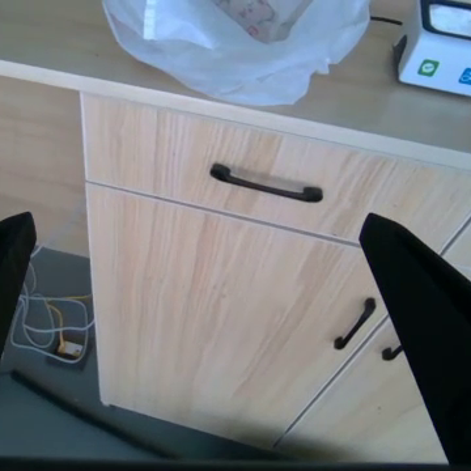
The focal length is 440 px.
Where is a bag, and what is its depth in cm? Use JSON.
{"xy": [241, 47], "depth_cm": 37.9}
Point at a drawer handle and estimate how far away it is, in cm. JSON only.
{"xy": [310, 195], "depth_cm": 49.0}
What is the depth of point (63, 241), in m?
1.43
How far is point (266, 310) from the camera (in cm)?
67.9
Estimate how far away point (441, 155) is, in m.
0.43
